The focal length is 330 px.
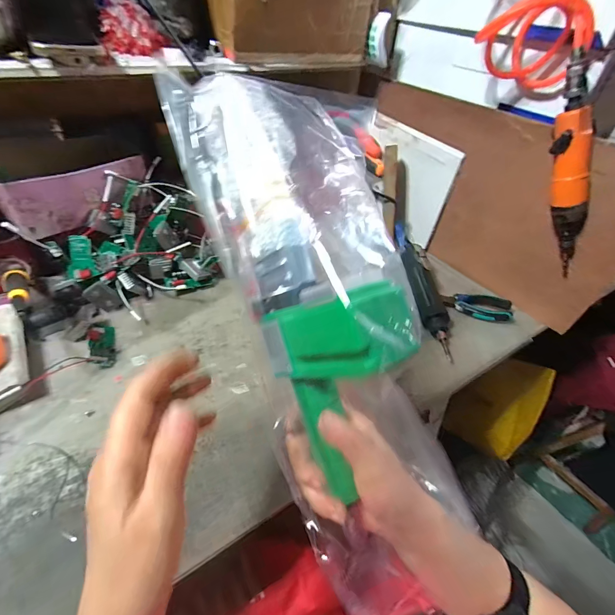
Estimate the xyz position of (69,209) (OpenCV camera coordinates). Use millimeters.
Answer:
(-369, -152, 506)

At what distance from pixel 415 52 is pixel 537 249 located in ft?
1.329

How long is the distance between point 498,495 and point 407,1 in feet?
4.325

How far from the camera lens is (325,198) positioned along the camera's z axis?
0.299 metres

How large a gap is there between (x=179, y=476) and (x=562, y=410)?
4.412 feet

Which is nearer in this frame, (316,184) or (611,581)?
(316,184)

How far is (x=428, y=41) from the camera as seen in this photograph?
1.813 ft

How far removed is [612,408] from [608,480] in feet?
2.032

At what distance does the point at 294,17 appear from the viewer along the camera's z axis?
19.05 inches

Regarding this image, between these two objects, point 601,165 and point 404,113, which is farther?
point 404,113

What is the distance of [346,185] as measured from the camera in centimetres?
28.8

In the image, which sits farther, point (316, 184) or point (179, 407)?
point (316, 184)

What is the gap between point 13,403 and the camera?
39.9 centimetres

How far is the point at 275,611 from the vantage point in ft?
1.356

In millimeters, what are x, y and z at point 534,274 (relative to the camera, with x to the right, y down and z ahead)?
(364, -53, 523)

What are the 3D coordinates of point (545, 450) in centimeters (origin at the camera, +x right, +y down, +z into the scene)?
(77.4, 46.3, 106.0)

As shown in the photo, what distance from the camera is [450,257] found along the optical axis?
0.650 metres

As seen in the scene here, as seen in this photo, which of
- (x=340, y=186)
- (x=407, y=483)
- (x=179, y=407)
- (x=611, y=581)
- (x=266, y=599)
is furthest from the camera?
(x=611, y=581)

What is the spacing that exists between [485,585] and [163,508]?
0.278 meters

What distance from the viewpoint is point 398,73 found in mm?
619

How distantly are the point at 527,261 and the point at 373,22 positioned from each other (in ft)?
1.538

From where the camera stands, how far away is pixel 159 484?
0.164m

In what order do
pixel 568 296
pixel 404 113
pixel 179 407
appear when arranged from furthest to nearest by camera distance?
pixel 404 113 > pixel 568 296 > pixel 179 407
